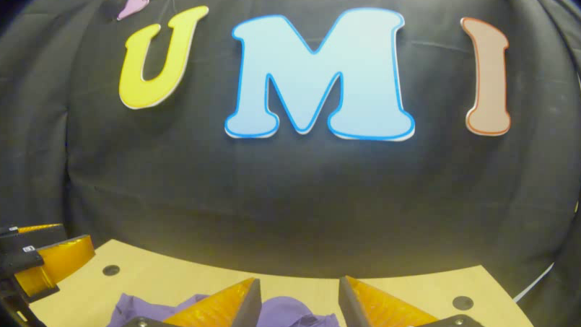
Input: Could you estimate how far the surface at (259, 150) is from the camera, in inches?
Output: 16.9 in
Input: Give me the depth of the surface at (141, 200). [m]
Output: 0.519 m
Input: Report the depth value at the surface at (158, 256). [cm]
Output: 50.0 cm
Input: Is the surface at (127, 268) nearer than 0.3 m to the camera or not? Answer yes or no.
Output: No
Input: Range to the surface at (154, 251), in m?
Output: 0.530 m
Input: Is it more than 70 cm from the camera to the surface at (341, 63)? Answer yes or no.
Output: No
